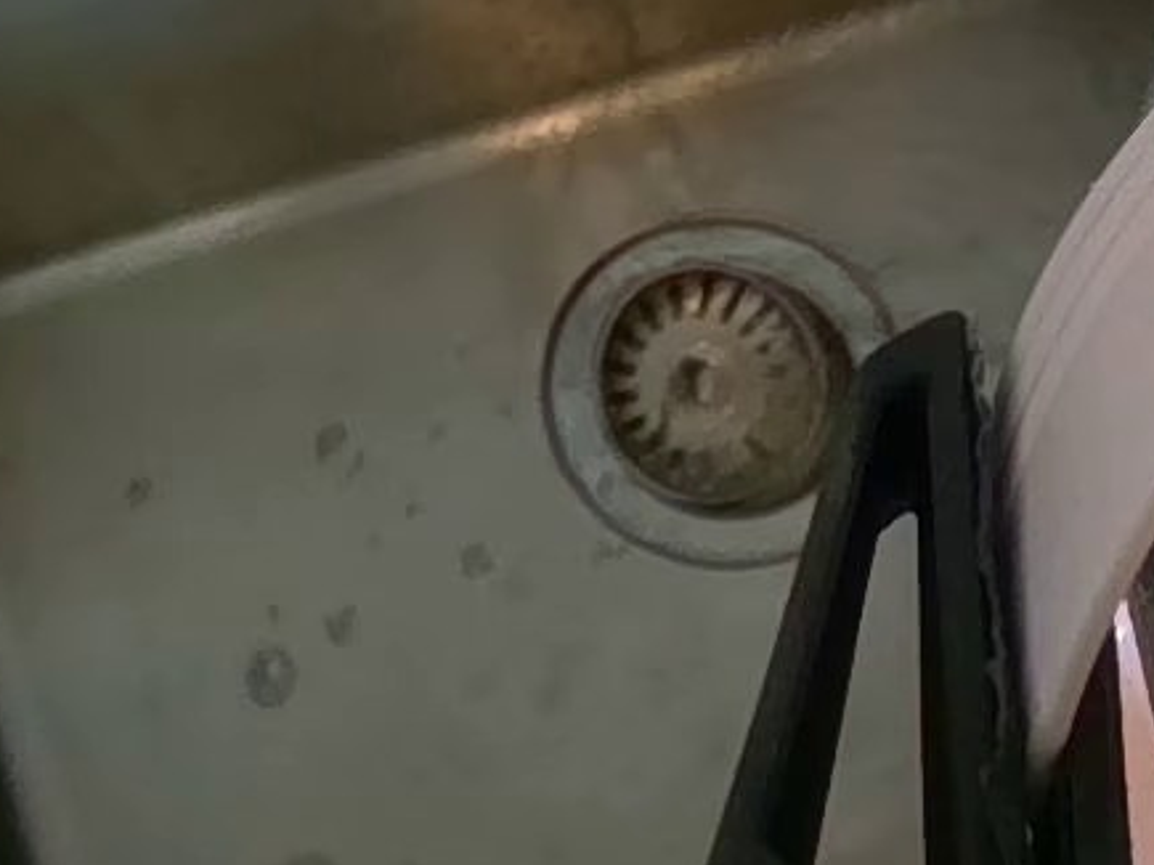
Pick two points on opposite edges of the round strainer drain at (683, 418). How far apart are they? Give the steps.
True size ≈ 11.7 cm
Edges: (633, 540), (763, 226)
Size in the image = √((763 − 633)² + (540 − 226)²) = 340 px
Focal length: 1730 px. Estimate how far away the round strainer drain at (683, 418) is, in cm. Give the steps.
Distance from the camera = focal length × true size / size in the image = 1730 × 11.7 / 340 = 59.5 cm
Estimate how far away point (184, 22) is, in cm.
47.7
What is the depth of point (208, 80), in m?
0.503
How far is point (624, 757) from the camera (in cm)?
52.7
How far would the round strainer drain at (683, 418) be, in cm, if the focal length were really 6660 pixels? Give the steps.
Distance from the camera = focal length × true size / size in the image = 6660 × 11.7 / 340 = 229.2 cm
